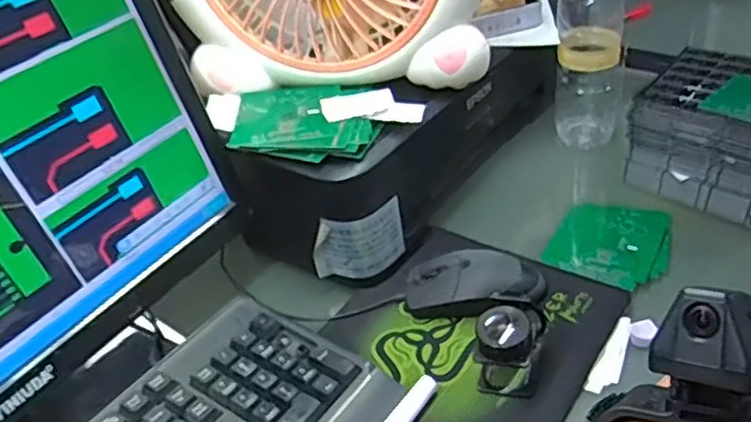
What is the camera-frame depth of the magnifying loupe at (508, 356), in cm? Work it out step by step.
Opposite edges: (508, 304), (508, 395)
Real size across the line of sight: about 6.6 cm
Size in pixels = 395 - 304 = 91 px
Focal length: about 680 px
Distance from the camera = focal length * real size / size in pixels = 680 * 6.6 / 91 = 49.3 cm
